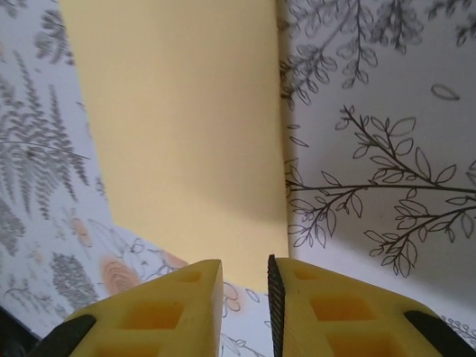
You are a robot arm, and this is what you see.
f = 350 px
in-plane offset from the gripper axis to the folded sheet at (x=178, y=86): 2.2 centimetres left / 3.9 centimetres up
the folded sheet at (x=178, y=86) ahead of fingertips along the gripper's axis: 4.3 centimetres
